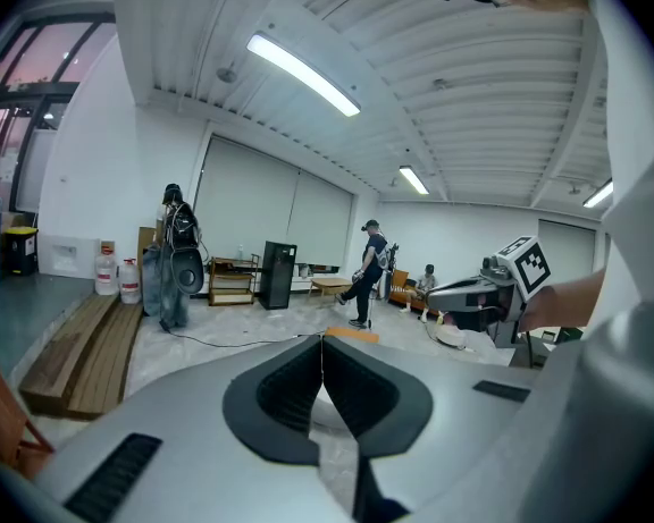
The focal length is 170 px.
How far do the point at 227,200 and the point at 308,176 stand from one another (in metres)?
1.706

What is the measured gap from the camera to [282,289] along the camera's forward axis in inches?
101.10

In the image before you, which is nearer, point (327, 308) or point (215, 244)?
point (215, 244)

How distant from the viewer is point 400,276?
13.877 feet

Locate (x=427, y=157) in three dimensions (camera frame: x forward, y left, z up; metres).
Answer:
(2.199, -1.576, 1.612)

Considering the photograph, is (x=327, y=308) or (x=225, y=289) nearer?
(x=225, y=289)

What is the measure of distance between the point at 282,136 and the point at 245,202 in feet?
4.309

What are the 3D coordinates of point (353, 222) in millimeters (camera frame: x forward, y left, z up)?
(4260, -681, 980)

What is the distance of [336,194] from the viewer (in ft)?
12.833

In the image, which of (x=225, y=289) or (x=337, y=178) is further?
(x=337, y=178)

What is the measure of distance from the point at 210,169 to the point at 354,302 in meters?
3.650

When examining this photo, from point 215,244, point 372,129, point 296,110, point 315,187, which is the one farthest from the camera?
point 315,187

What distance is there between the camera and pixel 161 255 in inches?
48.23

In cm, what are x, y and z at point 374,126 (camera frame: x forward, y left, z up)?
(196.8, -67.1, 188.0)

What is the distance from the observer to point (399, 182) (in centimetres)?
367.5

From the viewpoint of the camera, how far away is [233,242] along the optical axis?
8.364 ft

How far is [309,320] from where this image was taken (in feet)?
8.094

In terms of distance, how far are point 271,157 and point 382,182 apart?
8.832 ft

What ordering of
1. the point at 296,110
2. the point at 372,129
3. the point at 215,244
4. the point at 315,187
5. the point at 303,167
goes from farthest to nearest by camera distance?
the point at 315,187 → the point at 303,167 → the point at 215,244 → the point at 372,129 → the point at 296,110

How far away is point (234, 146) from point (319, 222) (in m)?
2.222

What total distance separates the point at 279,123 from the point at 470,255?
456.8cm

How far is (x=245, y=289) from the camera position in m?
2.639

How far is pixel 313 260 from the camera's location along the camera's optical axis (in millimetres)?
3780
